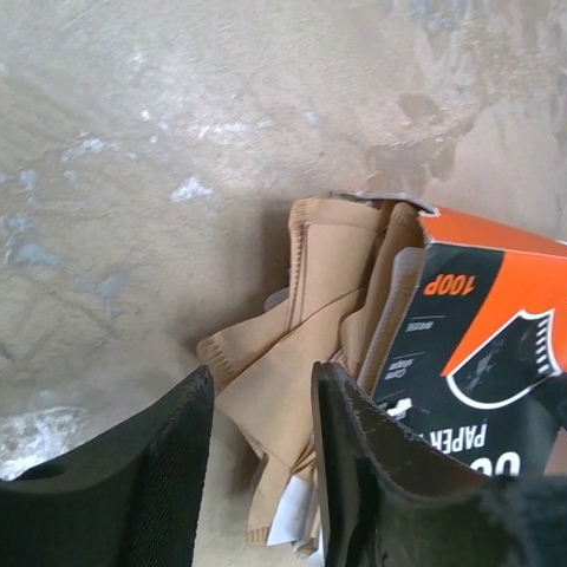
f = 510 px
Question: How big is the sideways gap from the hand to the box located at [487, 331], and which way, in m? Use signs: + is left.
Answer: -0.082

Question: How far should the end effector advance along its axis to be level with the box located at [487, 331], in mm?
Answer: 39

